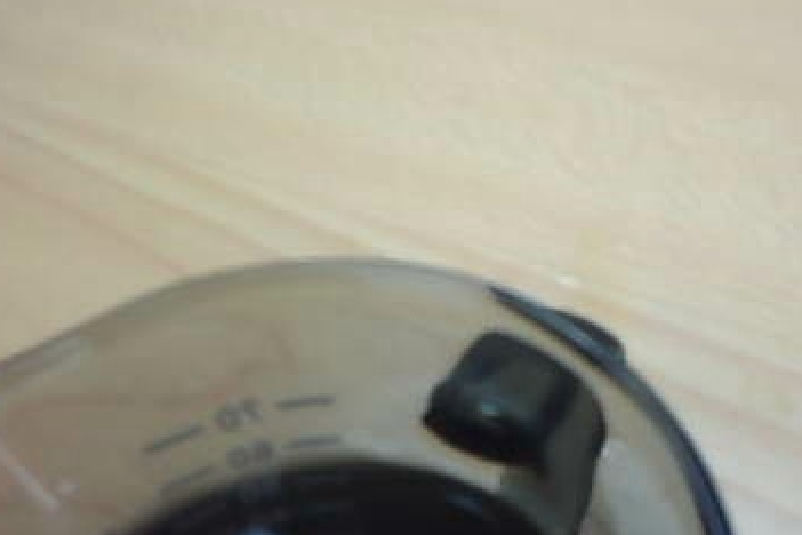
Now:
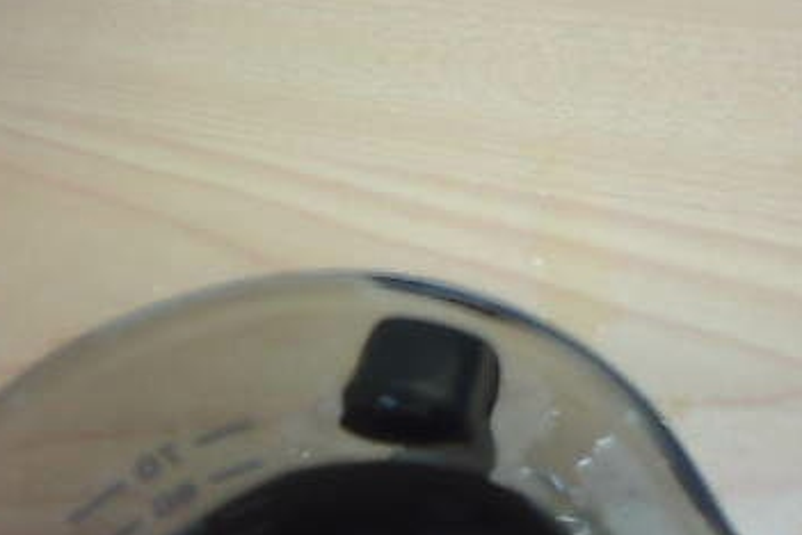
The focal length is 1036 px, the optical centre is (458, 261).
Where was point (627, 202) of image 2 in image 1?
[664, 309]
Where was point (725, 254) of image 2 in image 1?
[768, 391]
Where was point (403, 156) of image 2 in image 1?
[423, 219]
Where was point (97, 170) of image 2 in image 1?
[91, 189]
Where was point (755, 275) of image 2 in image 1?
[800, 422]
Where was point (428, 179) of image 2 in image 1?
[447, 250]
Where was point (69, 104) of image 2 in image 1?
[75, 107]
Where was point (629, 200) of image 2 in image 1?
[667, 307]
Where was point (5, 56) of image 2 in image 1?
[17, 42]
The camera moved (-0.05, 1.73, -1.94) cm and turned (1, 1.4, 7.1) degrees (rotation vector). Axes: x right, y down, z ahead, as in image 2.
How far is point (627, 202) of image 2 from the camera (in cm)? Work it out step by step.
In image 1: (664, 309)
Lens distortion: small
With the camera's turn undone = (664, 309) rotated by (-1, -1.4, -7.1) degrees = (643, 303)
Shift in y = 303 - 202 = 101 px
Pixels from centre = 303 - 261 = 42 px
Depth = (focal length · move down - pixels from centre · move ahead) / shift = (1036 · 1.73 - 42 · (-1.94)) / 101 = (1792.28 - (-81.48)) / 101 = 1873.76 / 101 = 18.6 cm
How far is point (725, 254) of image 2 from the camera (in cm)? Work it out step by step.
In image 1: (768, 391)
Lens distortion: small
With the camera's turn undone = (768, 391) rotated by (-1, -1.4, -7.1) degrees = (756, 371)
Shift in y = 371 - 254 = 117 px
Pixels from centre = 371 - 261 = 110 px
Depth = (focal length · move down - pixels from centre · move ahead) / shift = (1036 · 1.73 - 110 · (-1.94)) / 117 = (1792.28 - (-213.4)) / 117 = 2005.68 / 117 = 17.1 cm
